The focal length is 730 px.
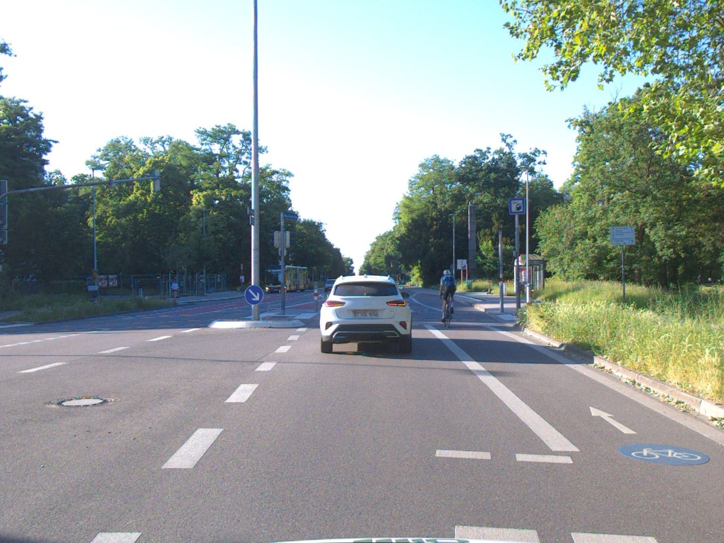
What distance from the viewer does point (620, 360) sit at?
12.0 m

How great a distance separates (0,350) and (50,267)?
114 feet

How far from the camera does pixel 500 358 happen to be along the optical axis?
13.3m

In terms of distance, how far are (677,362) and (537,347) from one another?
17.7 ft

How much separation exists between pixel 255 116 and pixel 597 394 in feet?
52.8

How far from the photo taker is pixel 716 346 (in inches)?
364

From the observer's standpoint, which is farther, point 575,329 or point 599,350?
point 575,329

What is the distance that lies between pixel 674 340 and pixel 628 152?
5343cm

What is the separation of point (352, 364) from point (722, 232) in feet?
250

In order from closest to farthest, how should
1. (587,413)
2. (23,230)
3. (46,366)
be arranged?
(587,413)
(46,366)
(23,230)

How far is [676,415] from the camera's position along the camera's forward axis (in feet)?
26.8

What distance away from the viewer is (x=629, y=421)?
7.83 m

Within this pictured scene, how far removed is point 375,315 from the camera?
13.2m

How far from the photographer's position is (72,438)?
22.4 ft

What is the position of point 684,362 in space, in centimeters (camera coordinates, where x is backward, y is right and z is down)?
(-958, 426, 114)

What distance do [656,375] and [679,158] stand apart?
2.96m

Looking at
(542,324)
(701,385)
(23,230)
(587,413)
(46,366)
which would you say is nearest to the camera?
(587,413)

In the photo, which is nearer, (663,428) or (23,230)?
(663,428)

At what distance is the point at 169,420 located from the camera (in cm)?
762

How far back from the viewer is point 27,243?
46908 mm

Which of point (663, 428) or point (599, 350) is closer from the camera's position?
point (663, 428)

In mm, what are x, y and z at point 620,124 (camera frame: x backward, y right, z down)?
(-62855, 22359, -12098)

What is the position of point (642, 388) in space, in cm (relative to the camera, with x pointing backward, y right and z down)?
(-995, 384, 153)
